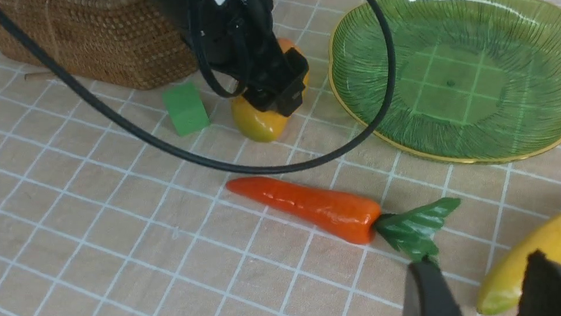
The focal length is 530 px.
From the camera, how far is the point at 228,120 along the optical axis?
1.771ft

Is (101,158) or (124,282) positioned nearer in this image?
(124,282)

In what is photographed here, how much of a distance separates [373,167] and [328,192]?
0.068 metres

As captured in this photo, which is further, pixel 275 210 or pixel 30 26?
pixel 30 26

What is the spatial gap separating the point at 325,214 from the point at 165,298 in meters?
0.150

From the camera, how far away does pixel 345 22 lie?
552 millimetres

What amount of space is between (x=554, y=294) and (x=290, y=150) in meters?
0.412

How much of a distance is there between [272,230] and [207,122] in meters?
0.138

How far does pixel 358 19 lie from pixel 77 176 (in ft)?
1.074

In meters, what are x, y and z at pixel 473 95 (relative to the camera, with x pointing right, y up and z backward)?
(0.193, 0.062, -0.533)

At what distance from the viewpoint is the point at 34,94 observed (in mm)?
584

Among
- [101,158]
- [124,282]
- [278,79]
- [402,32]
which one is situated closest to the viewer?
[278,79]

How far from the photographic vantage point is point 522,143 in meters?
0.486

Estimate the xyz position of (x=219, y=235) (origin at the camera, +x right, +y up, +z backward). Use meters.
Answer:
(-0.054, -0.069, -0.466)

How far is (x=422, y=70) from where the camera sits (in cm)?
55.6

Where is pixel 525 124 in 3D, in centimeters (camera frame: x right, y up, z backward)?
(23.1, 3.1, -50.5)

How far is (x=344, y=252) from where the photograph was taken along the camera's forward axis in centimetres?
44.7

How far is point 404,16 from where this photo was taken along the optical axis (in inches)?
22.83

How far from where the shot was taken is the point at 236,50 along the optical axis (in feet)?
1.265

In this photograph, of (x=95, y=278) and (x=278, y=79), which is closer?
(x=278, y=79)

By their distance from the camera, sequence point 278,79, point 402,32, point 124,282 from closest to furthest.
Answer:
point 278,79
point 124,282
point 402,32

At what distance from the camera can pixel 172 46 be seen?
0.540m

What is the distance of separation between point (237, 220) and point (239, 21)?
184mm
